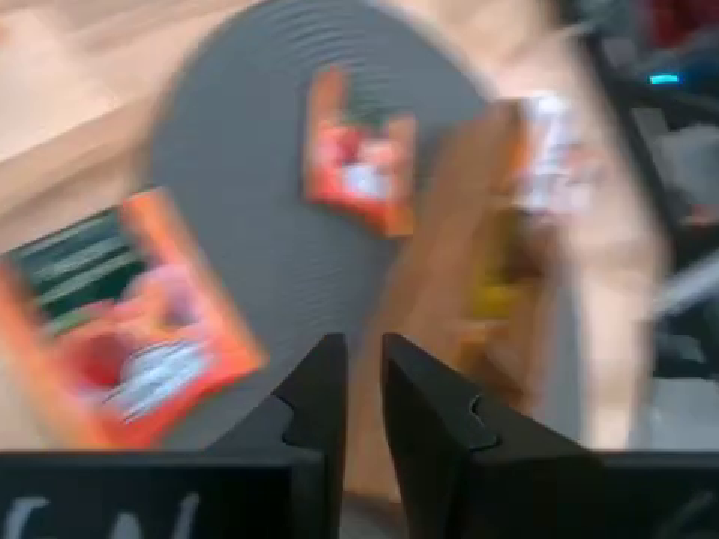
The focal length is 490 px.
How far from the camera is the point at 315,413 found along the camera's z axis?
0.068 meters

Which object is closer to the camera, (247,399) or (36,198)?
(36,198)

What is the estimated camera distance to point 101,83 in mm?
172

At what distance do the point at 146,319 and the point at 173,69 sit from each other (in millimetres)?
106

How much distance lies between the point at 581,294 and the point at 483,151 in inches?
9.02

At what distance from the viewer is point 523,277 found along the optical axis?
0.298m

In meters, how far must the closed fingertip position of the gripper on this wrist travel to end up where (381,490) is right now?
0.089

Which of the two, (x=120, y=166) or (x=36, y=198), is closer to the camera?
(x=36, y=198)

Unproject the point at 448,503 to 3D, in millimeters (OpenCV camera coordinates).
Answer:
(12, 32, 67)

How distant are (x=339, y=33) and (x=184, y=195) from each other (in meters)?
0.148

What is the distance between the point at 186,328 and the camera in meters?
0.168

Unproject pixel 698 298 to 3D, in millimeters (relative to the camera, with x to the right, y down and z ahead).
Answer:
(445, 39, 671)

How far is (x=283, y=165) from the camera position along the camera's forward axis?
22.5 centimetres

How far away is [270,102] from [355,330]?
11.6cm

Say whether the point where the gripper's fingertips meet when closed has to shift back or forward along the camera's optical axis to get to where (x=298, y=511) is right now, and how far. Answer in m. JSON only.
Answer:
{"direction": "back", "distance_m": 0.073}

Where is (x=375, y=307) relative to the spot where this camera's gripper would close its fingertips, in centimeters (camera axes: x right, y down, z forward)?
(0.6, -0.1, 13.8)

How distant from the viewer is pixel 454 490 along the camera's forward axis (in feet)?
0.213

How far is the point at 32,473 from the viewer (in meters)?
0.032

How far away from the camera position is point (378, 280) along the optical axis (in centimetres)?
25.4

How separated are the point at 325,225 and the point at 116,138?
0.330ft

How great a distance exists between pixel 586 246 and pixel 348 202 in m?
0.327

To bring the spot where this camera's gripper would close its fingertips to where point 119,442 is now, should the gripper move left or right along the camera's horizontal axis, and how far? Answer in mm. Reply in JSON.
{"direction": "left", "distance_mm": 76}

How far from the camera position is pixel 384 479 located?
0.177 m

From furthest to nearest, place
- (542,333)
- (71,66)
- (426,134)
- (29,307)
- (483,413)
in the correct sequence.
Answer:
(426,134)
(542,333)
(71,66)
(29,307)
(483,413)

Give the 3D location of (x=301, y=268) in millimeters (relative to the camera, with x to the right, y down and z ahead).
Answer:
(-27, 0, 219)

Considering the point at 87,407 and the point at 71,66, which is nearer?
the point at 87,407

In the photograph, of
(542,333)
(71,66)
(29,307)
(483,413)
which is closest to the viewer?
(483,413)
